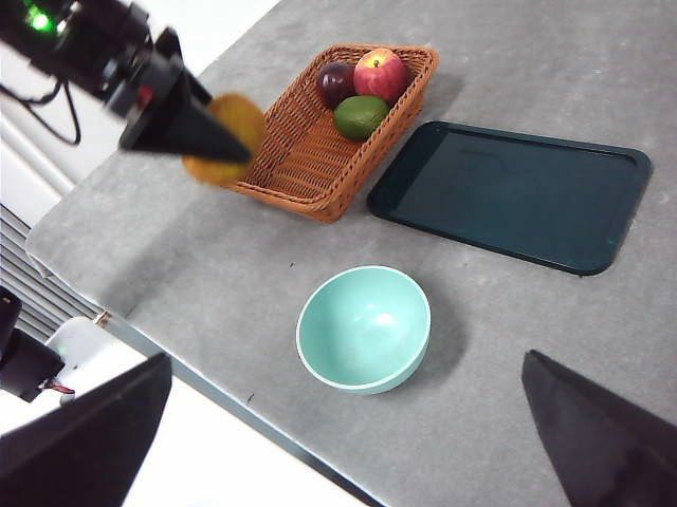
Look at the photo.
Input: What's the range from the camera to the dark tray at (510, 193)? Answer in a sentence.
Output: Seen from the camera, the dark tray at (510, 193) lies at a depth of 51.1 cm.
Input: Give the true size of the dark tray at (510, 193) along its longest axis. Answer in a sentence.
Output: Judging from the image, the dark tray at (510, 193) is about 26.8 cm long.
